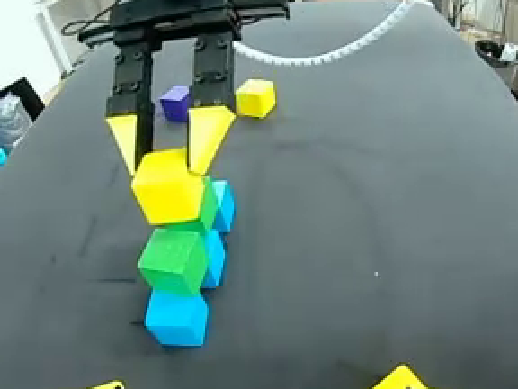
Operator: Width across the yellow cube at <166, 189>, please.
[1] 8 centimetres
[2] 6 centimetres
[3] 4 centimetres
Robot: 3
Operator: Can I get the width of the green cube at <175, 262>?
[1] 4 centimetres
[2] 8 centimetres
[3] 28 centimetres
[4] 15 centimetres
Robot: 1
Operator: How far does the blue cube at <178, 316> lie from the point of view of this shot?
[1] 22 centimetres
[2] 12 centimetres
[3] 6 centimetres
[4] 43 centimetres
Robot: 1
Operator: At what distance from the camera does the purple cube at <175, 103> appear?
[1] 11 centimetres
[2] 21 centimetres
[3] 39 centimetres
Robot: 3
